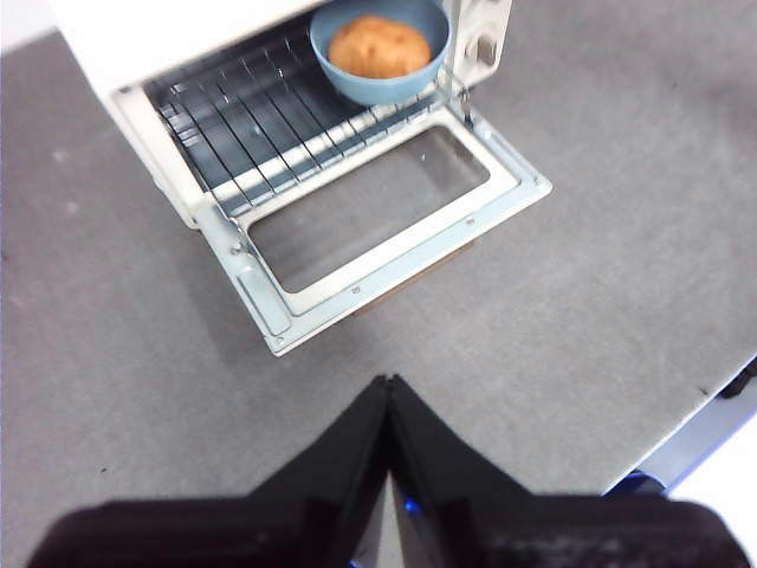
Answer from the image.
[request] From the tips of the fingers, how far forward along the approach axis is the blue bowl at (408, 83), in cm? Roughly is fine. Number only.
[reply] 39
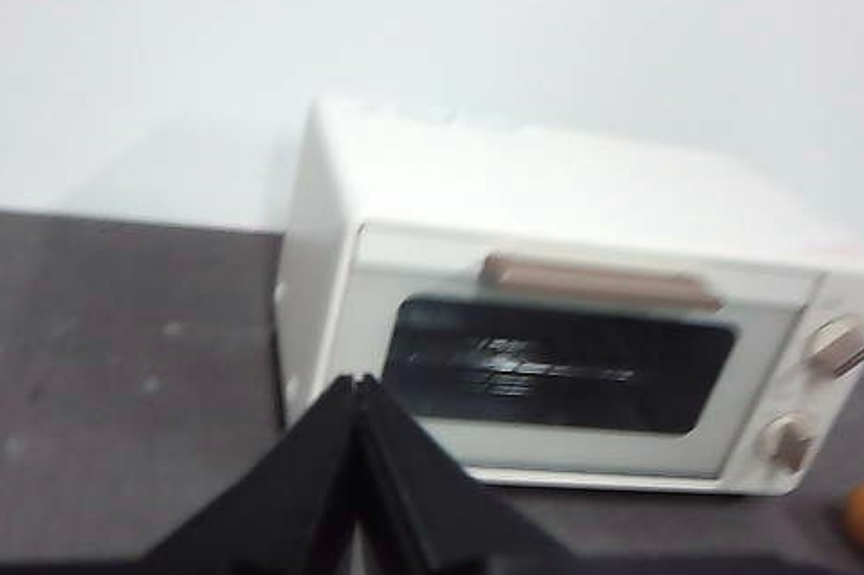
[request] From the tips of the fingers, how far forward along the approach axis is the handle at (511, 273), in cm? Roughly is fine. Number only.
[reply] 30
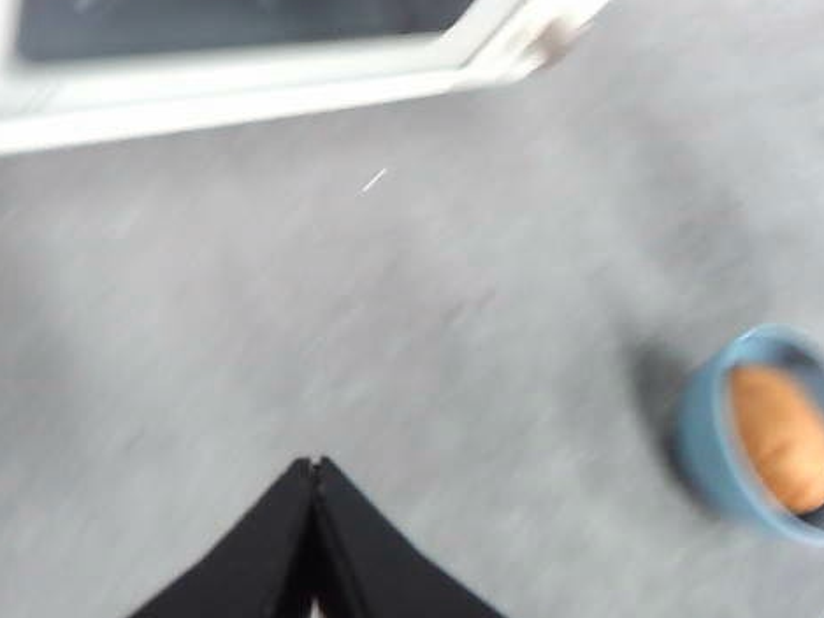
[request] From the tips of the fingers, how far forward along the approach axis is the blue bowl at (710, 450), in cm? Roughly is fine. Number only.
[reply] 28
